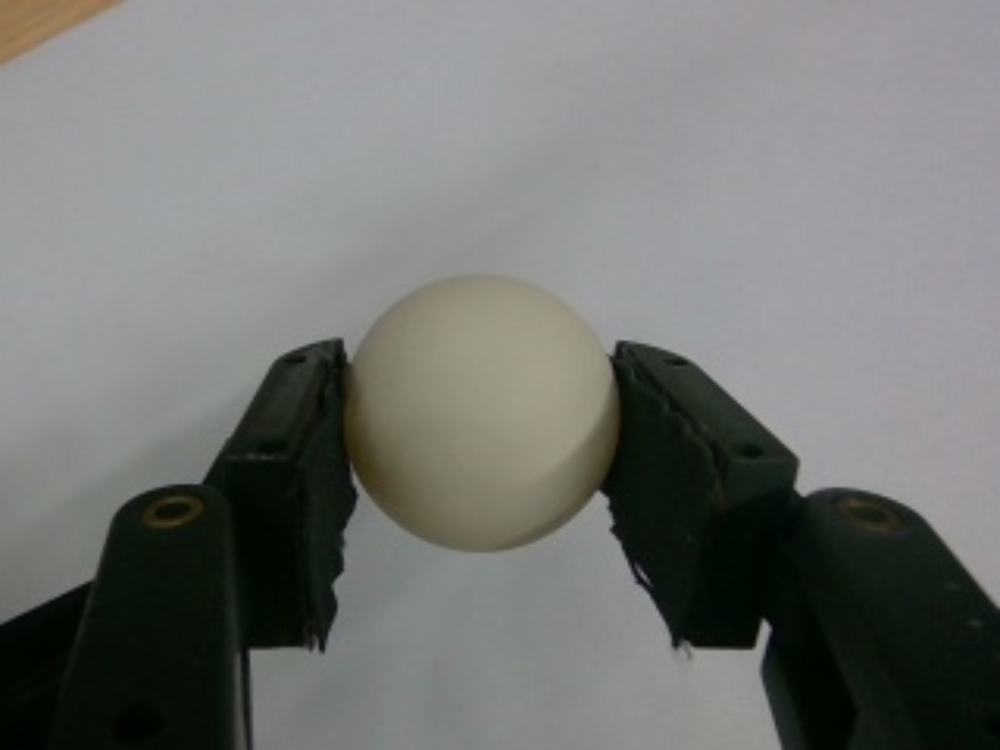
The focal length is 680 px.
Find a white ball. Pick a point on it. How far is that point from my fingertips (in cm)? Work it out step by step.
Where the fingertips would meet: at (473, 420), depth ≈ 11.4 cm
White ball: at (451, 473), depth ≈ 8.9 cm
Ahead = object depth - fingertip depth = 8.9 - 11.4 = -2.5 cm
Right of the fingertips ≈ -0.5 cm
Down from the fingertips ≈ 0.5 cm
Total distance = √(ahead² + right² + down²) = √((-2.5)² + (-0.5)² + 0.5²) = 2.6 cm
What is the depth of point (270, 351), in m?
0.21
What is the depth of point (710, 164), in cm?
22.9
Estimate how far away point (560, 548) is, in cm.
18.9
